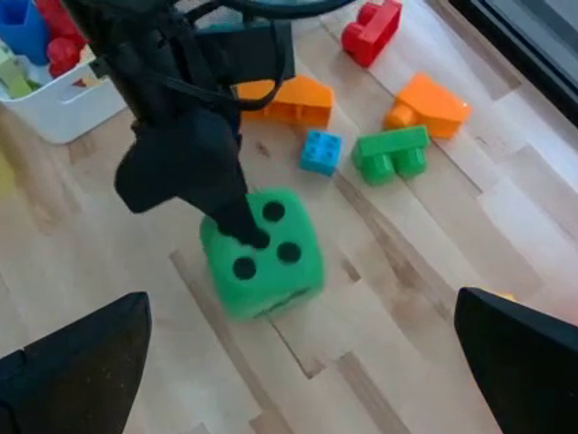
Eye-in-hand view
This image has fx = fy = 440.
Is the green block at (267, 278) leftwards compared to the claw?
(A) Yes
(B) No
A
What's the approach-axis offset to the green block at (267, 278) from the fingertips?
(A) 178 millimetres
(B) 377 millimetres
A
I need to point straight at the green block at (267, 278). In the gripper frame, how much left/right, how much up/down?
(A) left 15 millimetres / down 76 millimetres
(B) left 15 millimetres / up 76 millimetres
A
